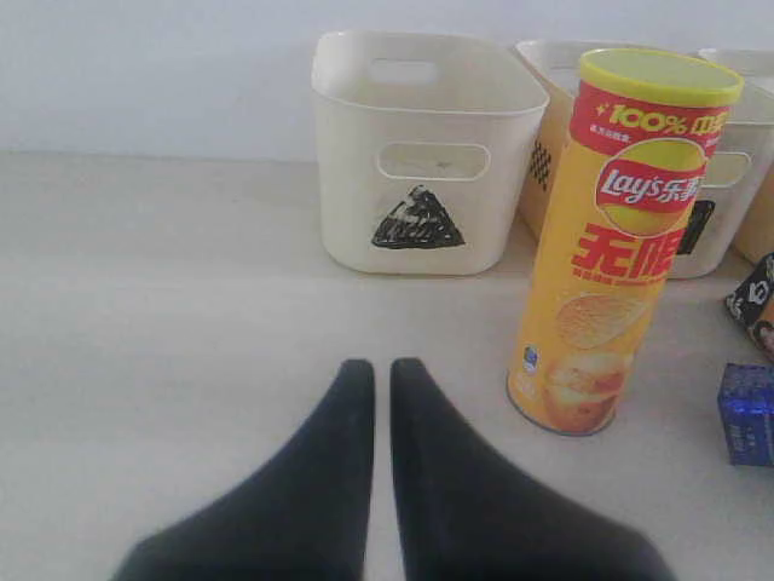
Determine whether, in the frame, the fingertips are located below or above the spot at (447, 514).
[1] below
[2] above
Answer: [2] above
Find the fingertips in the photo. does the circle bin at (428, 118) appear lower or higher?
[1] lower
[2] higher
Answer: [2] higher
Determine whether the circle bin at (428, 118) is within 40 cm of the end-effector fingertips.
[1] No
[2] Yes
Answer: [2] Yes
